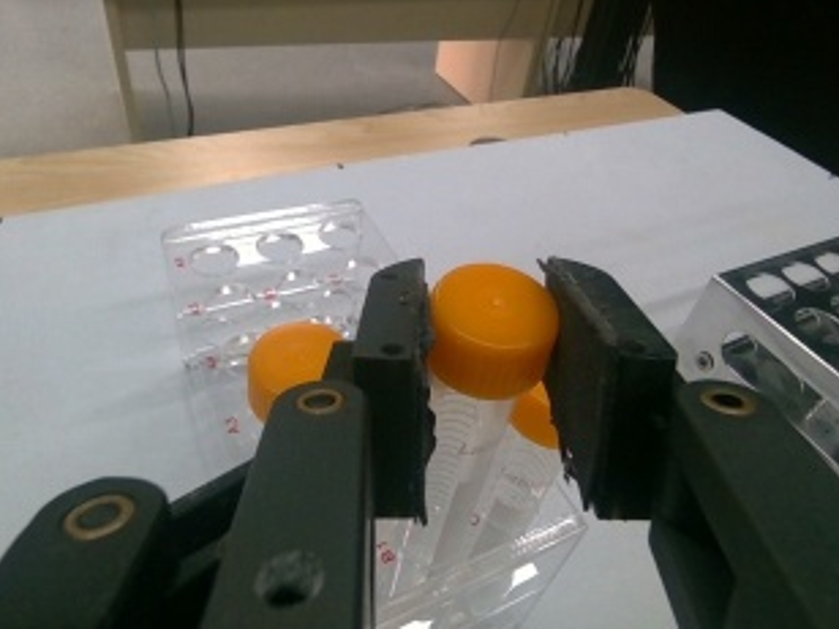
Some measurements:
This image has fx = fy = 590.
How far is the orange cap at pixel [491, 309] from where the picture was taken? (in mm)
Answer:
Approx. 96 mm.
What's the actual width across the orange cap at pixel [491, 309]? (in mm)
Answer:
Approx. 19 mm.
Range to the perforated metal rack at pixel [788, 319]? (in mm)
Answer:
Approx. 222 mm.
